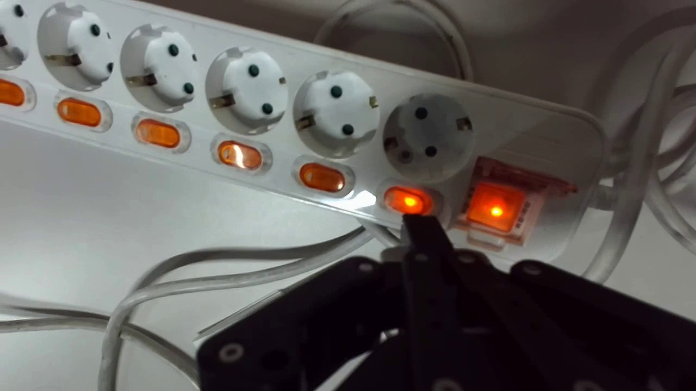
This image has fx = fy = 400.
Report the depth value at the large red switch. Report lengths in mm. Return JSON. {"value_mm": 185}
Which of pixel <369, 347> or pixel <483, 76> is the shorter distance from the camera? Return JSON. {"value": "pixel <369, 347>"}
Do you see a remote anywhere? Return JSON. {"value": false}
